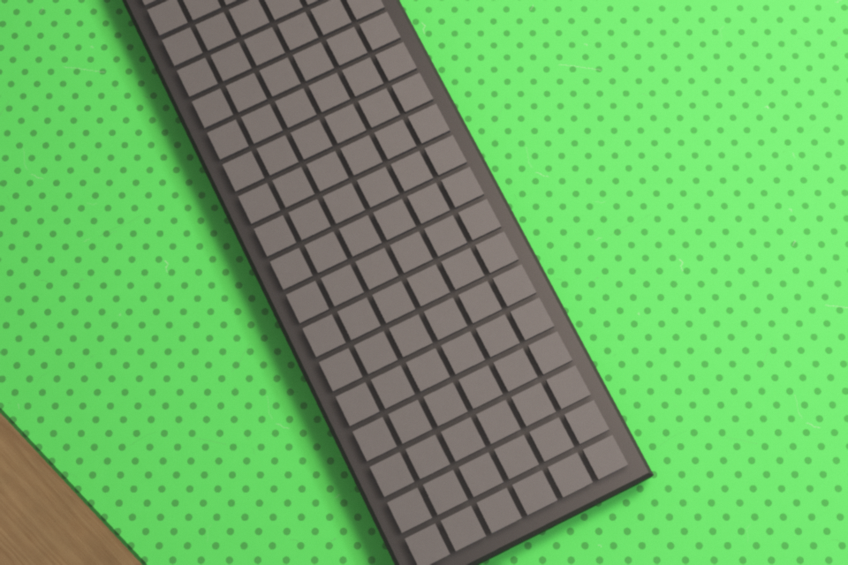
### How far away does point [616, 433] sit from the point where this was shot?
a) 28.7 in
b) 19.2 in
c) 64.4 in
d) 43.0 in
a

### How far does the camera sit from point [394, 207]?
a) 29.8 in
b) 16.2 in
a

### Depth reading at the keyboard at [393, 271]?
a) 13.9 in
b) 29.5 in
b

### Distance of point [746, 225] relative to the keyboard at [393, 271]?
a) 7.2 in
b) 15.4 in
a

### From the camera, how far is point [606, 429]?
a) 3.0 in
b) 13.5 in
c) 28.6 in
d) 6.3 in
c

